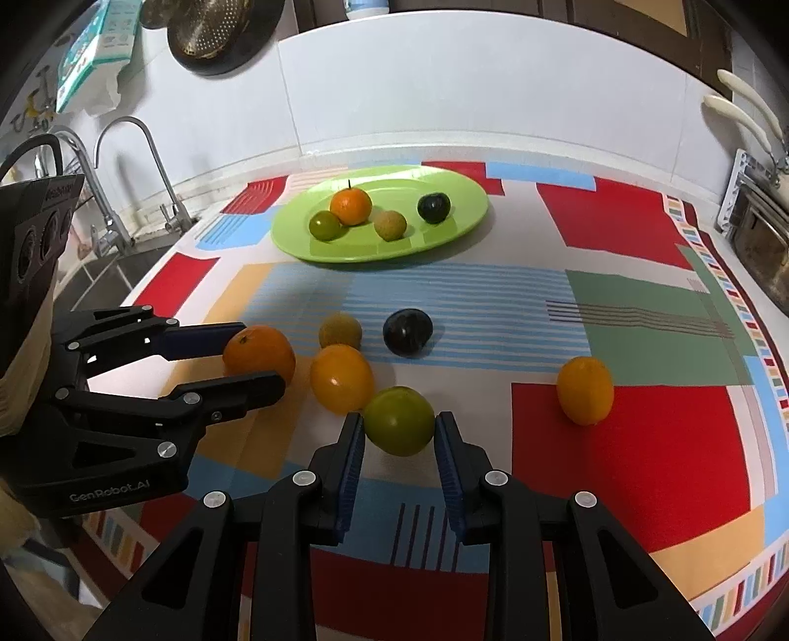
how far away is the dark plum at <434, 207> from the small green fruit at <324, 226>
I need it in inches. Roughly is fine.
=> Just about 4 inches.
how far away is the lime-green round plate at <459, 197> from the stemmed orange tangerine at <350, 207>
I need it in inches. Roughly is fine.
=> Just about 4 inches.
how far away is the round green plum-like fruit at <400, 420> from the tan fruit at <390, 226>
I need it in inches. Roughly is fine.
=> Just about 7 inches.
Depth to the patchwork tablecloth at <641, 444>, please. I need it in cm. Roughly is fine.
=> Somewhere near 12 centimetres.
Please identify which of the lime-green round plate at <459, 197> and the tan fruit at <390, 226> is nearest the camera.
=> The tan fruit.
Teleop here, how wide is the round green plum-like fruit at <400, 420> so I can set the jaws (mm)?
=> About 28 millimetres.
